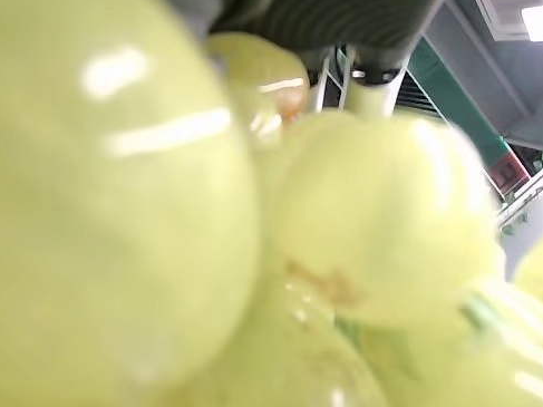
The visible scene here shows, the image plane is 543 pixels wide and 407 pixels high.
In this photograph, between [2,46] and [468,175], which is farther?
[468,175]

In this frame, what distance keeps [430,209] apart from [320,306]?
0.083 feet

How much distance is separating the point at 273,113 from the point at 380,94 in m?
0.048

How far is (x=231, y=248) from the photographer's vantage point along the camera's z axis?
2.22 inches

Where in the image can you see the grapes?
(244, 277)

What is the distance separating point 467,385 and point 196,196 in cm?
5.2

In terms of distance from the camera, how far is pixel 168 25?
0.051 m

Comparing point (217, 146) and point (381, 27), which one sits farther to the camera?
point (381, 27)

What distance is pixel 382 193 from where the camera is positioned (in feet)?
0.207

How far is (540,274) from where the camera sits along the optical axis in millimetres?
89

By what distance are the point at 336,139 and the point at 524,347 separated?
48mm

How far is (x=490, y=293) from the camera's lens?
0.216 ft

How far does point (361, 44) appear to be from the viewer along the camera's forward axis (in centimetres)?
8.3

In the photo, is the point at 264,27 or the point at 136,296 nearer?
the point at 136,296

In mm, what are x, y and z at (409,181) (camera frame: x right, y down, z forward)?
(24, -4, 63)

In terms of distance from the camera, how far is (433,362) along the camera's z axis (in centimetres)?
6.0

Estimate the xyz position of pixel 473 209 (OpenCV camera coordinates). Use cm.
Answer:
(3.6, 0.1, 6.7)

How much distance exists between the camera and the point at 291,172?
0.066 meters
